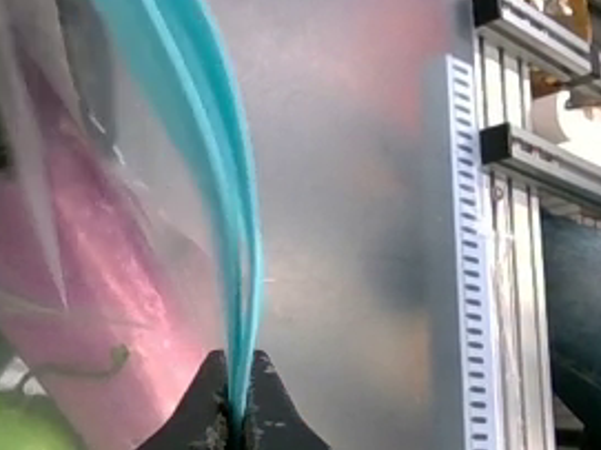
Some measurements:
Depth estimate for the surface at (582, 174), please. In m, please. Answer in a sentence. From the viewpoint of this photo, the surface at (582, 174) is 0.772 metres away.
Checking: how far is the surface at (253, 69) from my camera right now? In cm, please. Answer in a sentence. Looking through the camera, the surface at (253, 69) is about 54.2 centimetres away.
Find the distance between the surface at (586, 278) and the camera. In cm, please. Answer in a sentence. Measured from the camera, the surface at (586, 278) is 81.0 centimetres away.
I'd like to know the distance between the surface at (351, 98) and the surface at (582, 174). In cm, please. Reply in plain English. Straight-line distance, the surface at (351, 98) to the surface at (582, 174): 27.1 centimetres.
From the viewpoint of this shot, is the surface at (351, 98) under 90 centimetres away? Yes
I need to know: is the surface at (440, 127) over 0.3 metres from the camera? Yes
